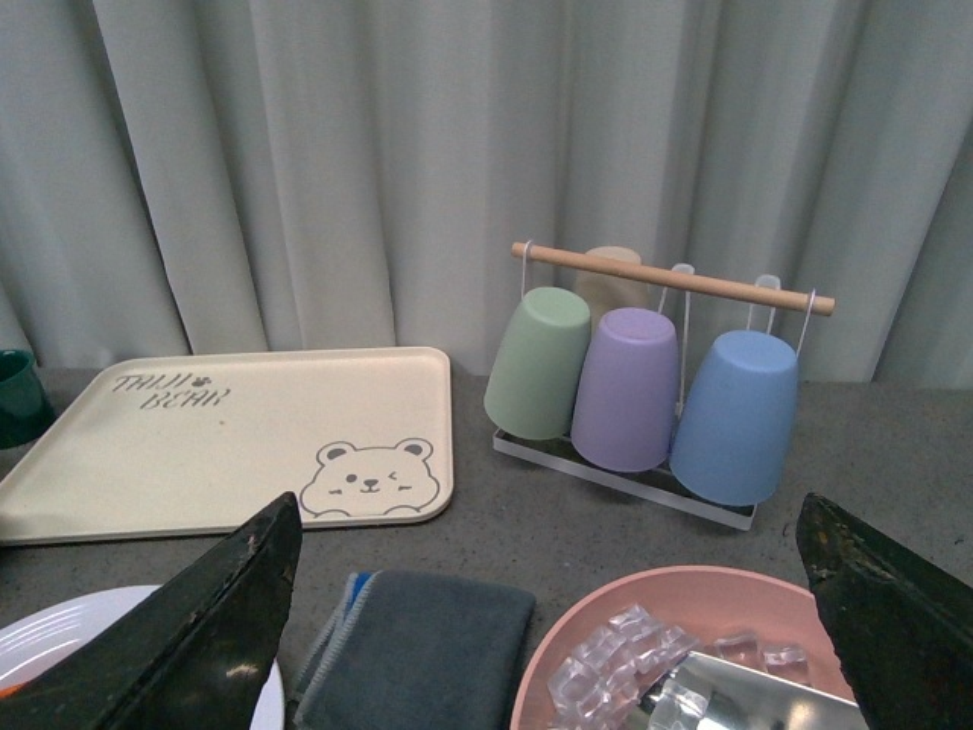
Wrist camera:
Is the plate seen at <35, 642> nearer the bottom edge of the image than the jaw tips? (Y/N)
Y.
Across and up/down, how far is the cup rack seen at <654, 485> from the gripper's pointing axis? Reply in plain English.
The in-plane displacement from the gripper axis to the cup rack seen at <654, 485> amounts to 12.8 cm right and 25.9 cm down.
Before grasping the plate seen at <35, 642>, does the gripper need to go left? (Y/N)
Y.
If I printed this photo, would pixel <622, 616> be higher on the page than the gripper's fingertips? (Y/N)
N.
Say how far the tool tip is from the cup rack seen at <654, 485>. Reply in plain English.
The distance separating the cup rack seen at <654, 485> from the fingertips is 42.1 cm.
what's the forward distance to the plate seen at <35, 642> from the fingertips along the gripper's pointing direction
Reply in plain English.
The approach depth from the fingertips to the plate seen at <35, 642> is about 15.9 cm.
